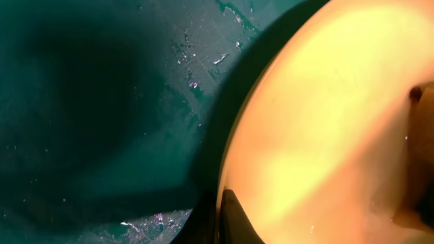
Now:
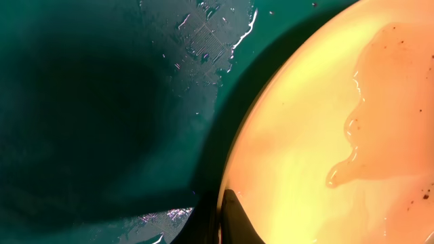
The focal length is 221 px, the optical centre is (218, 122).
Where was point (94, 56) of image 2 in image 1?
[135, 78]
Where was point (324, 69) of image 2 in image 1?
[332, 117]
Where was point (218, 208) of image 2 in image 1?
on the gripper
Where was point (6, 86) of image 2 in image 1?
[49, 95]
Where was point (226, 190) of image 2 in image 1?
on the gripper
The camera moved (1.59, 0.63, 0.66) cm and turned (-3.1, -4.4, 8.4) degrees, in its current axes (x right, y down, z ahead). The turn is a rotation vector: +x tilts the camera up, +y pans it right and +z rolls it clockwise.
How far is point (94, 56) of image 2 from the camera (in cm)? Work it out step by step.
Match in image 1: (135, 78)
Lens distortion: small
With the camera's turn undone = (135, 78) rotated by (3.1, 4.4, -8.4) degrees = (147, 78)
Parallax in x = 147 − 94 = 53 px
Pixels from centre = 147 − 218 = -71 px
Depth = (focal length × move right − pixels from centre × move ahead) ÷ parallax = (221 × 1.59 − (-71) × 0.66) ÷ 53 = (351.39 − (-46.86)) ÷ 53 = 398.25 ÷ 53 = 7.5 cm
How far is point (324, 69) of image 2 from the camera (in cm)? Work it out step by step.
Match in image 1: (332, 117)
Lens distortion: small
With the camera's turn undone = (332, 117) rotated by (3.1, 4.4, -8.4) degrees = (352, 86)
Parallax in x = 352 − 324 = 28 px
Pixels from centre = 352 − 218 = 134 px
Depth = (focal length × move right − pixels from centre × move ahead) ÷ parallax = (221 × 1.59 − 134 × 0.66) ÷ 28 = (351.39 − 88.44) ÷ 28 = 262.95 ÷ 28 = 9.4 cm
